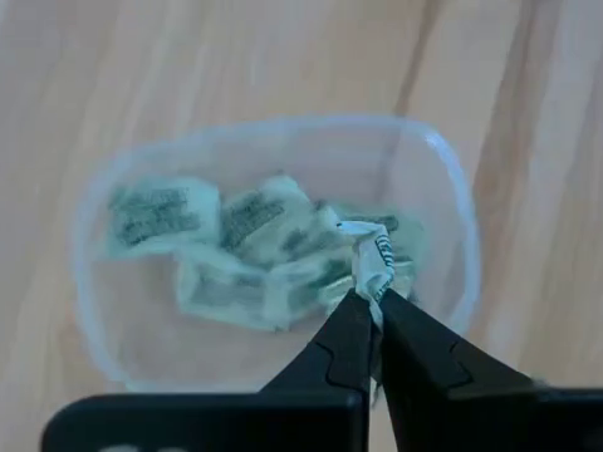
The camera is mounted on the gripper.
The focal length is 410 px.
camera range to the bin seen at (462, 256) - 19cm
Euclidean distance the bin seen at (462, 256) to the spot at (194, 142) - 14cm
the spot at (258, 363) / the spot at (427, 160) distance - 12cm
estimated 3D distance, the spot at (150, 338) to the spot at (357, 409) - 17cm
